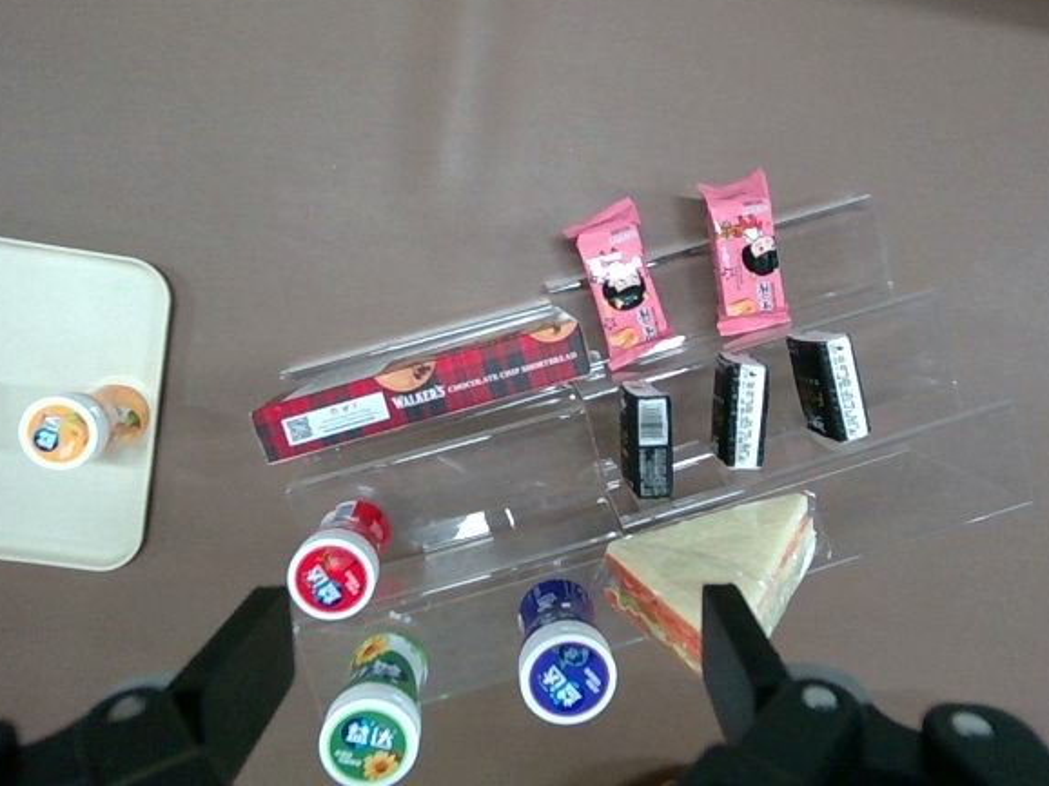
(1) What's the minimum gripper opening that fits around the tartan box near (347, 405)?
Solution: Approximately 1.7 inches
(2) What is the true length of the tartan box near (347, 405), not its size in pixels?
Solution: Approximately 9.4 inches
(3) Please compute the straight-line distance between the tartan box near (347, 405) and the sandwich near (754, 545).
Solution: Approximately 11.3 inches
